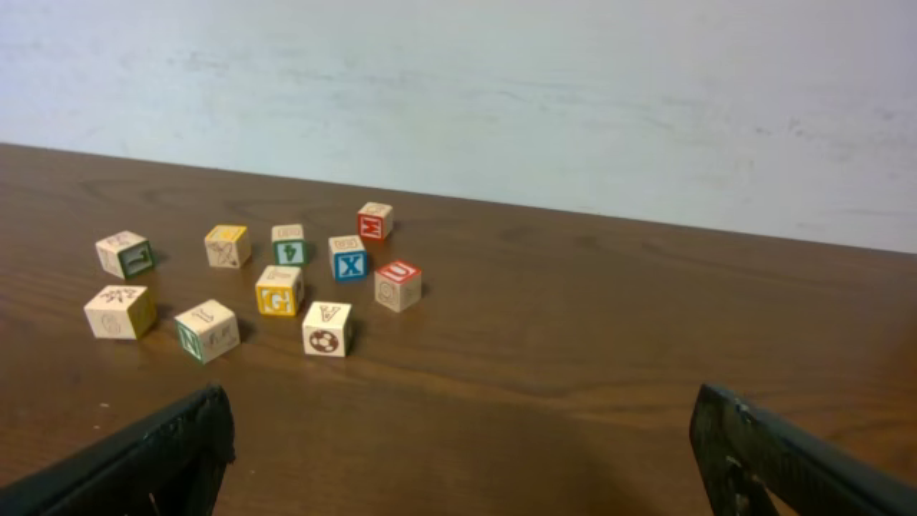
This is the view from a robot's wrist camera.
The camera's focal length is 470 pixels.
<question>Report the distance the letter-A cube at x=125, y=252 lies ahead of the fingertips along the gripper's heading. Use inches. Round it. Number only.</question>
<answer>12</answer>
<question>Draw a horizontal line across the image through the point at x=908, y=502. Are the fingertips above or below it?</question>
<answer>above</answer>
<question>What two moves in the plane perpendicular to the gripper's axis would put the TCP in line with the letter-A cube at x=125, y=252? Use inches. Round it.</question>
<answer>11 left, then 4 down</answer>
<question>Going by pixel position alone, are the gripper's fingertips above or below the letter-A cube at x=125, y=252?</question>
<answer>below</answer>
